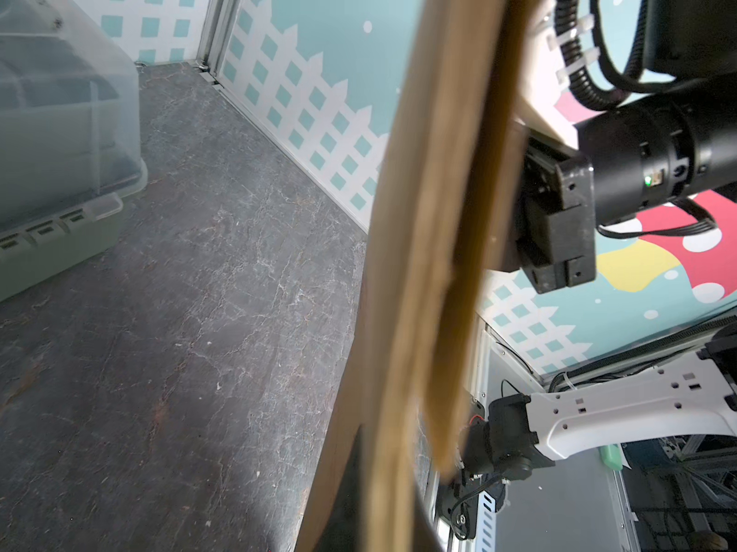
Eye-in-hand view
Of pixel (147,149) and pixel (16,209), the shallower in depth is pixel (16,209).
Of pixel (270,316) and pixel (130,531), the shallower in depth is pixel (130,531).
Of pixel (141,240) and pixel (646,268), the shallower in depth is pixel (141,240).
The straight-line distance between pixel (270,316) and pixel (141,240) is 0.172 meters.
From the viewpoint of this photo, pixel (229,312) is 0.395 meters away.
The distance from pixel (229,312) to pixel (130,531) is 0.203 meters.
Pixel (16,209) lies at a distance from pixel (147,149) of about 0.266 meters.
